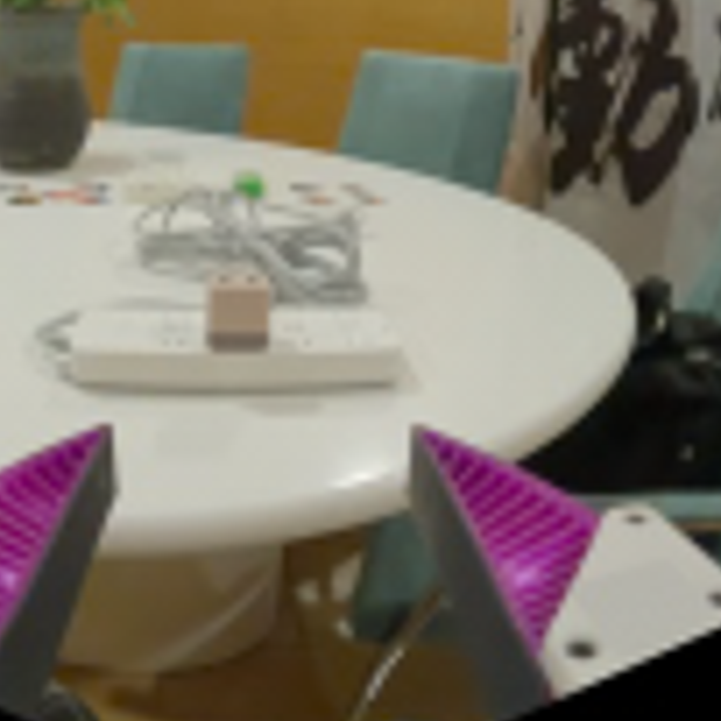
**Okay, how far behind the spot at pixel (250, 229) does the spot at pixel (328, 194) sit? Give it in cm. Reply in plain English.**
The depth offset of the spot at pixel (328, 194) relative to the spot at pixel (250, 229) is 37.5 cm.

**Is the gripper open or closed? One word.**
Open

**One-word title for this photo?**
Tabletop

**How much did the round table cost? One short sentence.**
I can't tell the table's price from the photo.

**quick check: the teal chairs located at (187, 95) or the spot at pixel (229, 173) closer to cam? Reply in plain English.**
Depth-wise, of the teal chairs located at (187, 95) and the spot at pixel (229, 173), the nearer is the spot at pixel (229, 173).

